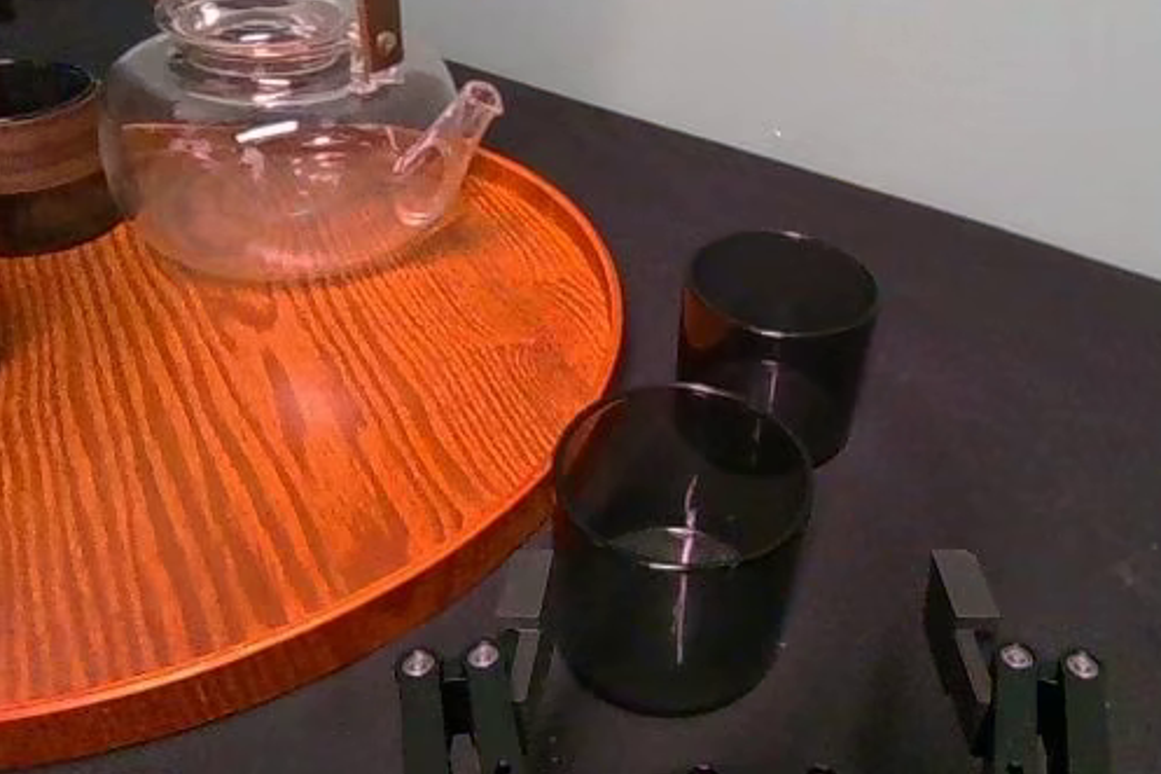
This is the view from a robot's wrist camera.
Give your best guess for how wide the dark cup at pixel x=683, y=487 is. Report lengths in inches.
~2.2in
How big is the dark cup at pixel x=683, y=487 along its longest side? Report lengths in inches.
~3.3in
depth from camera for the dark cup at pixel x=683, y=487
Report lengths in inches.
~10.8in
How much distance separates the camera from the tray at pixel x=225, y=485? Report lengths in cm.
~28.0cm
